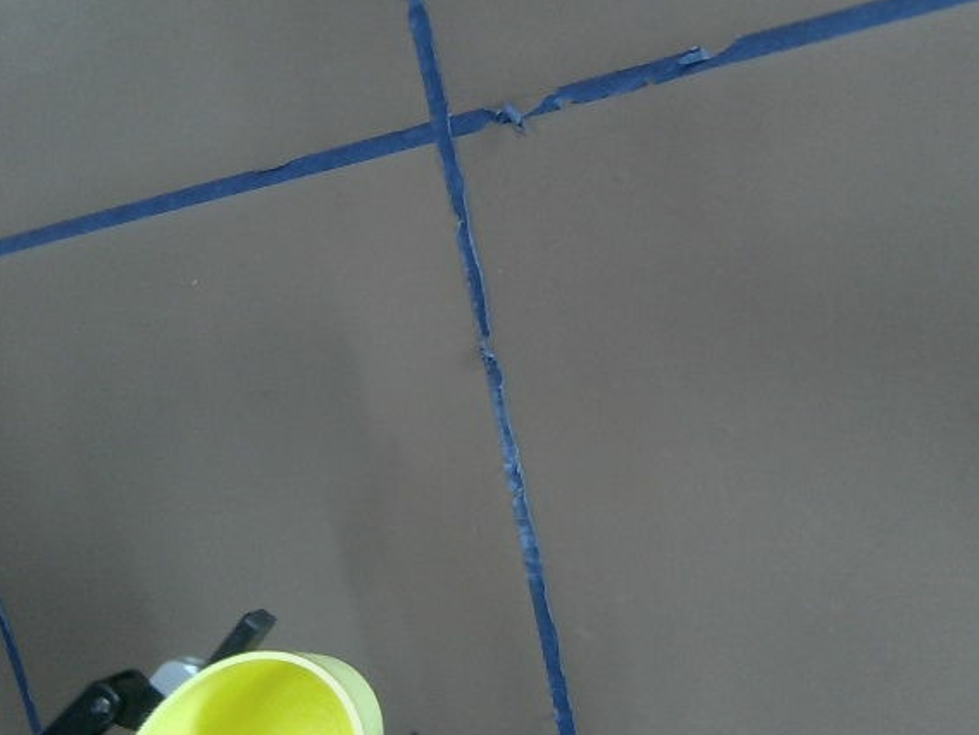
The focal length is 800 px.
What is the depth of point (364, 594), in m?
0.46
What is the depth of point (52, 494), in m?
0.52
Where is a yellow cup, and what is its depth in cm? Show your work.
Position in the image: (262, 713)
Opposite edges: (154, 712), (380, 712)
Size in pixels = 380 − 154 = 226 px
Actual size ≈ 7.4 cm
Distance from the camera = focal length × actual size ÷ size in pixels = 800 × 7.4 ÷ 226 = 26.2 cm
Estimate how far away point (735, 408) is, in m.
0.37
